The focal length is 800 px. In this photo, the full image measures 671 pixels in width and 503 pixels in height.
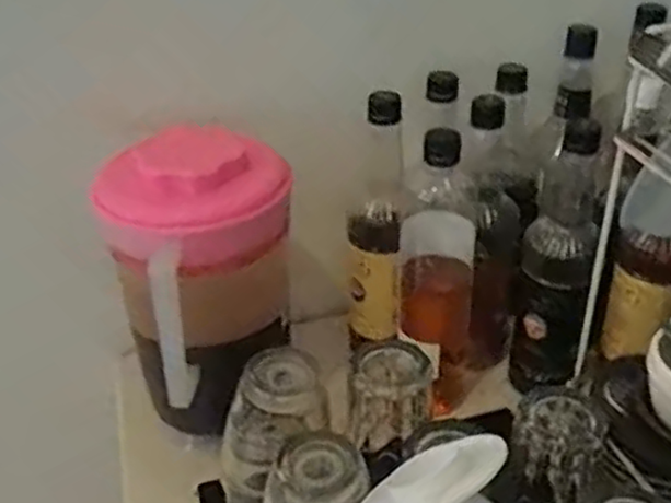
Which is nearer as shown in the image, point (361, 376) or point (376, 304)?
point (361, 376)

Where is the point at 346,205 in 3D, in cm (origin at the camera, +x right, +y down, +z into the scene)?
(1.3, -5.3, 91.7)

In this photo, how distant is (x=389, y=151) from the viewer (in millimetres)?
890

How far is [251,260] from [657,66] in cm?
33.2

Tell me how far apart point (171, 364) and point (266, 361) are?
7.0 cm

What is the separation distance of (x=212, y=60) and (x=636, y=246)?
41.4 cm

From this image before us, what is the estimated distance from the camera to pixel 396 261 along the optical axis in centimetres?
73.0

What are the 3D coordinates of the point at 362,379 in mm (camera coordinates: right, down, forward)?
(21, 98, 604)

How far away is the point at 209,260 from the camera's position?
0.588 meters

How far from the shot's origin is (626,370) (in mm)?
626

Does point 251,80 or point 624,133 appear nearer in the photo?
point 624,133

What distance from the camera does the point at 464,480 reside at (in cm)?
44.5

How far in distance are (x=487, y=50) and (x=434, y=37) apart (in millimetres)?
99

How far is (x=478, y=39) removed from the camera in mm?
974

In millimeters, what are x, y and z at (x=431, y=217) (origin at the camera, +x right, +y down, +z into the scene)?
(85, -30, 697)

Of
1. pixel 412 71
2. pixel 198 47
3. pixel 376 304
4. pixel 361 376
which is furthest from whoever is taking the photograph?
pixel 412 71

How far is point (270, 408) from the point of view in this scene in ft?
1.851

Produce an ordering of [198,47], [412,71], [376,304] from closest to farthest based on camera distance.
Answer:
1. [198,47]
2. [376,304]
3. [412,71]

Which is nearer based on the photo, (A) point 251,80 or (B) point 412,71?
(A) point 251,80

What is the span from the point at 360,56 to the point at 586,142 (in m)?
0.317

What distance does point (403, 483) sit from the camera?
45.7cm

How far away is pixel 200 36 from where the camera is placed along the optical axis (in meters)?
0.679

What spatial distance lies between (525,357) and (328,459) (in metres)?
0.313
